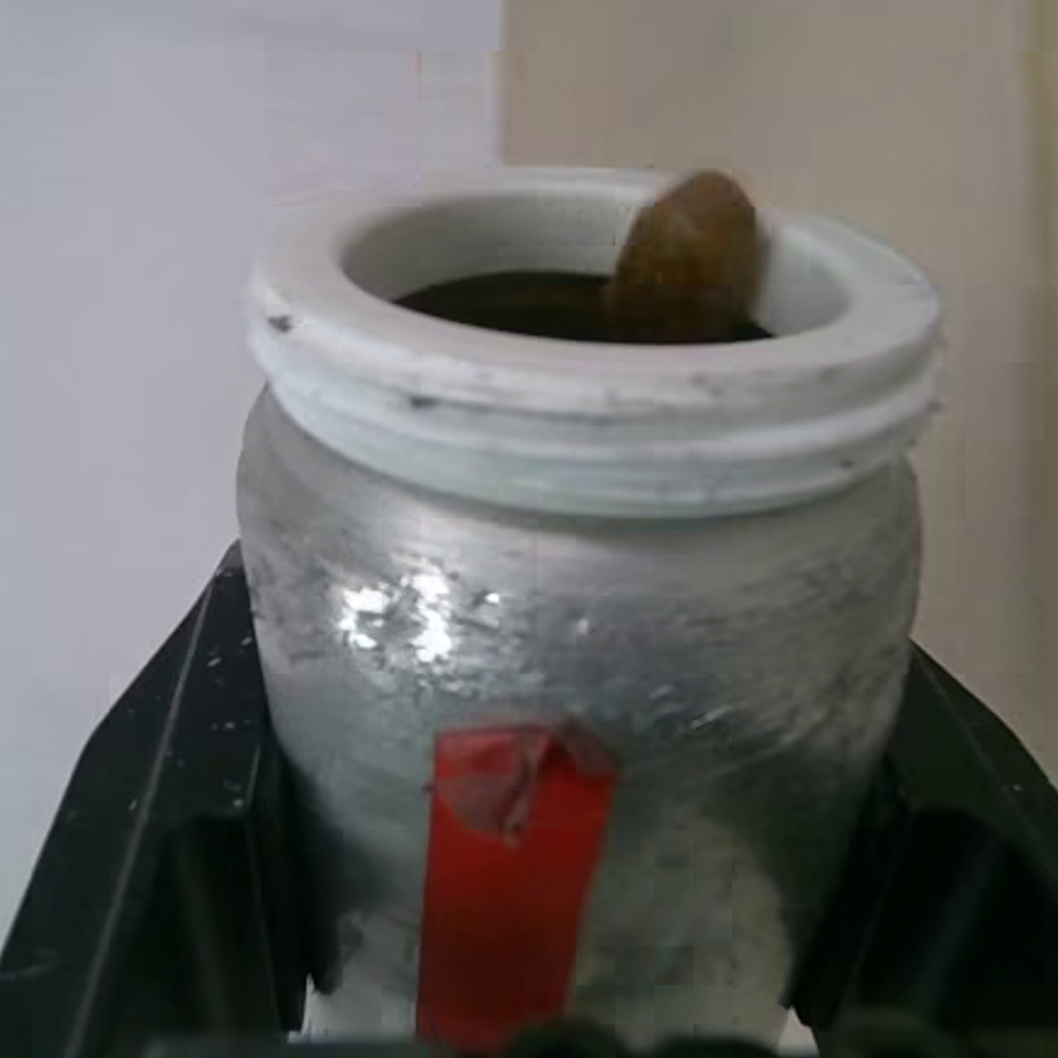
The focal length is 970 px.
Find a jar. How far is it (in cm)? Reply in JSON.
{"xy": [650, 546], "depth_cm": 5.3}
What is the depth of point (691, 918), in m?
0.060
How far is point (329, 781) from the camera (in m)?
0.061
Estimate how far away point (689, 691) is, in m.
0.054
